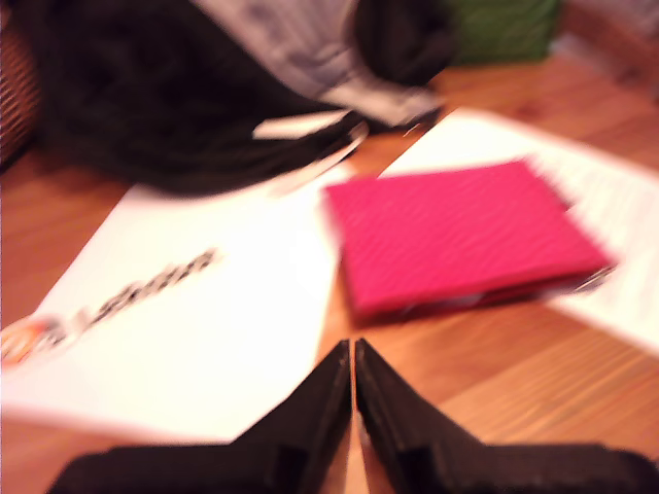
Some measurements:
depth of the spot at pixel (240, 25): 46.7 cm
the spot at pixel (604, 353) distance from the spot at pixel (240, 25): 43.3 cm
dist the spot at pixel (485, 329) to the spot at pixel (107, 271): 29.1 cm
